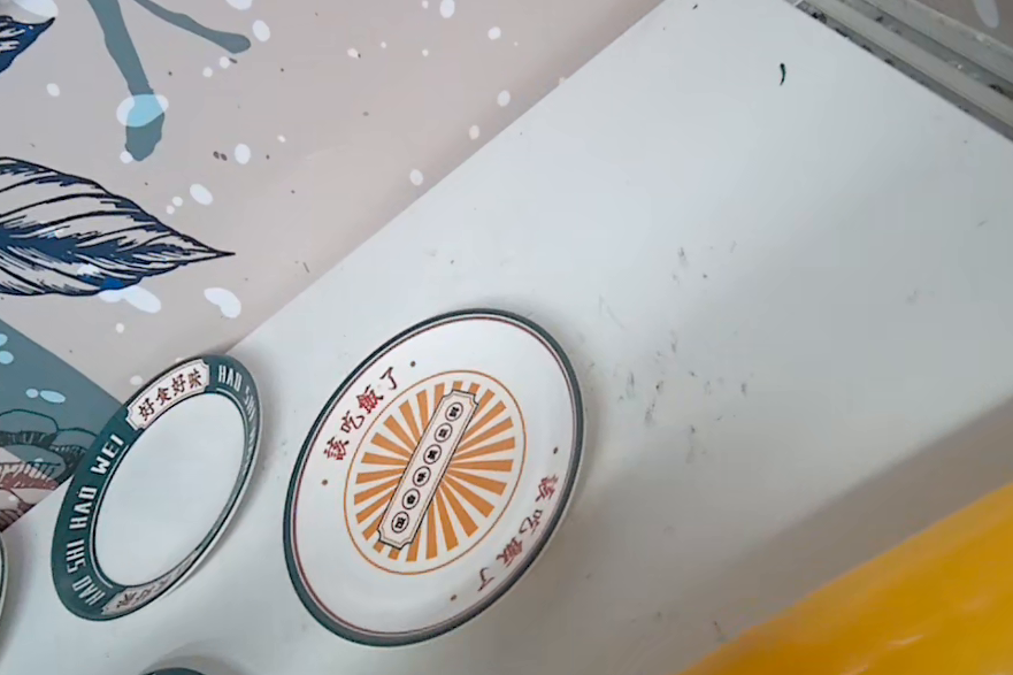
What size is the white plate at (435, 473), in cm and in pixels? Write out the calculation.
Actual size ≈ 18.5 cm
Edges: (332, 629), (534, 326)
Size in pixels = √((534 - 332)² + (629 - 326)²) = 364 px
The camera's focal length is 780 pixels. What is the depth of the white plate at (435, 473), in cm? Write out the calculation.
Depth = focal length × actual size / size in pixels = 780 × 18.5 / 364 = 39.6 cm
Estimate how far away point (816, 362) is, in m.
0.340
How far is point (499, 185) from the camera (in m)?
0.509
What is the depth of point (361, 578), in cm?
40.8
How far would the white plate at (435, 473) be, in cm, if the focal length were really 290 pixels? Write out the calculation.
Depth = focal length × actual size / size in pixels = 290 × 18.5 / 364 = 14.7 cm
